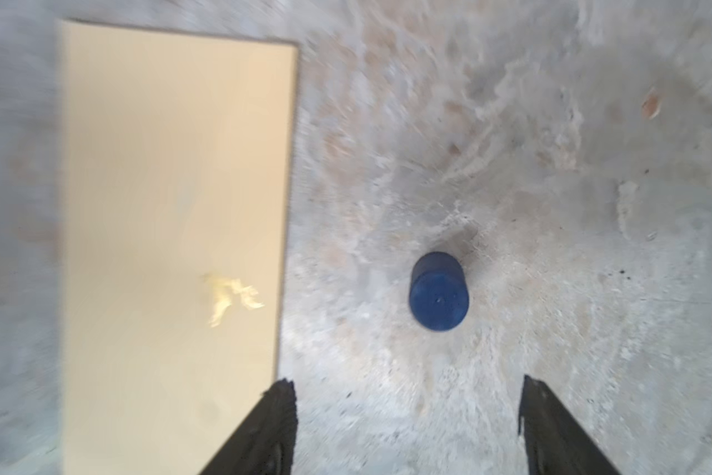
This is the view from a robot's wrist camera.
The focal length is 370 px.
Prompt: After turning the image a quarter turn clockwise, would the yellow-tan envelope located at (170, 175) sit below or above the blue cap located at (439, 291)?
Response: above

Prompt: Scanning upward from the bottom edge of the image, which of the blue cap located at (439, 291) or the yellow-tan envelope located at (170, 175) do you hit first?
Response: the blue cap

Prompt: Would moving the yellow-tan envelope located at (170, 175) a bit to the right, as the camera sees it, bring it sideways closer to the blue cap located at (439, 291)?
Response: yes

